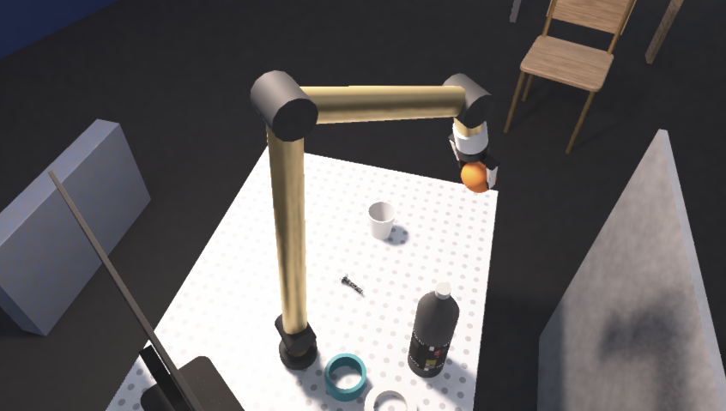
What's the front-to-back distance from the bottle located at (432, 331) to the spot at pixel (559, 383), relative to the camera? Use centimeters. Leave out the unit.
70

What's the front-to-back distance from the spot at pixel (207, 358) to the cup located at (381, 214), relative to the camera? Use centimeters. Leave out the unit.
28

What's the front-to-back distance from the spot at pixel (142, 396) to the spot at pixel (506, 341), relative to the camera? Use centimeters. Leave out the unit.
101

What's the front-to-back distance from the spot at pixel (234, 399) to the spot at pixel (96, 271), relative to the camera? Use centimeters. Leave out the unit.
120

Where along the depth axis is the spot at pixel (52, 273), counting from the camera? Use centimeters. Leave out the unit.
206

